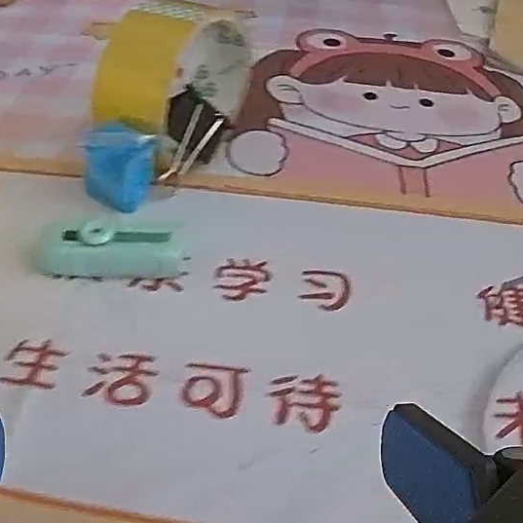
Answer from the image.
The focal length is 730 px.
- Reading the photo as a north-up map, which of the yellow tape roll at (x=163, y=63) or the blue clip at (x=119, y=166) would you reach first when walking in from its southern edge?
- The blue clip
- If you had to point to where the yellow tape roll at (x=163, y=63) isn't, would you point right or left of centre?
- Right
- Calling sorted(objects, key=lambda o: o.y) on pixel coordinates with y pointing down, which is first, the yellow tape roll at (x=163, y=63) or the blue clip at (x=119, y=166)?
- The yellow tape roll
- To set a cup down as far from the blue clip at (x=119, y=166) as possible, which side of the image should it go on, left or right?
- Right
